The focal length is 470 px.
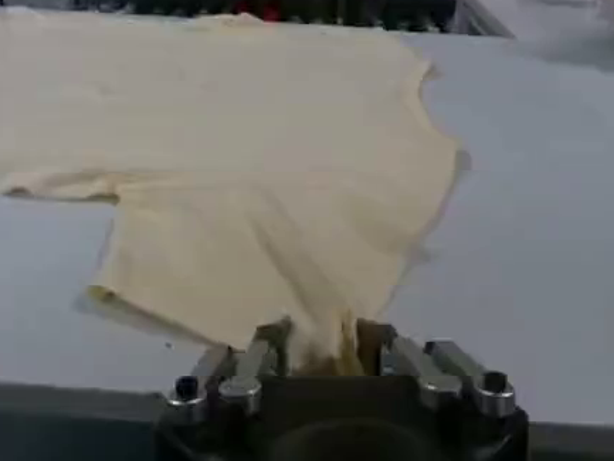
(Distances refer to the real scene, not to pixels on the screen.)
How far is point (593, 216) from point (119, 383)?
32.9 centimetres

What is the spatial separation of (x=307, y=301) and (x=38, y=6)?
154.5cm

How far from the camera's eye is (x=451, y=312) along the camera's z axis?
25.7cm

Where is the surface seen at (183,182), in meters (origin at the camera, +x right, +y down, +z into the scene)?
(-0.088, -0.034, 0.336)

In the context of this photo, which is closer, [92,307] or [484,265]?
[92,307]

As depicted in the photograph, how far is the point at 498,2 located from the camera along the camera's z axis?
86.5cm

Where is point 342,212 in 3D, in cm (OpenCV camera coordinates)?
(2.4, -1.2, 32.1)

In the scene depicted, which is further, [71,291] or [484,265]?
[484,265]

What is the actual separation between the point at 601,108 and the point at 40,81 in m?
0.57

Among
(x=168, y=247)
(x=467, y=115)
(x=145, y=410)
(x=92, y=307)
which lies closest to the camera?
(x=145, y=410)

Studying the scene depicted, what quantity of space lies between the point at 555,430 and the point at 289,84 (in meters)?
0.39

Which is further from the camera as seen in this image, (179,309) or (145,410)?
(179,309)

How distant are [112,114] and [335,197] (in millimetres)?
214

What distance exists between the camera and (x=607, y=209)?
347 mm

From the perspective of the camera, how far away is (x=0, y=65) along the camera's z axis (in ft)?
1.54

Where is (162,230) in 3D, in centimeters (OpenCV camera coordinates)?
(-9.1, 0.0, 29.8)

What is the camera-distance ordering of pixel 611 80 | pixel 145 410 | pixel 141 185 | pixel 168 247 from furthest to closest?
pixel 611 80, pixel 141 185, pixel 168 247, pixel 145 410

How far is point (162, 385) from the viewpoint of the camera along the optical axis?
0.22 metres

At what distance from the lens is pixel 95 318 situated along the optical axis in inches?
9.65

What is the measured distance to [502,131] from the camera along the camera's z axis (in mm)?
436

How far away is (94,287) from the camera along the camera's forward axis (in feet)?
0.85

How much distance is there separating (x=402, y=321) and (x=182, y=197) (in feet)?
0.56

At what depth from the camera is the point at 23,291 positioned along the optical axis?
25.5 centimetres
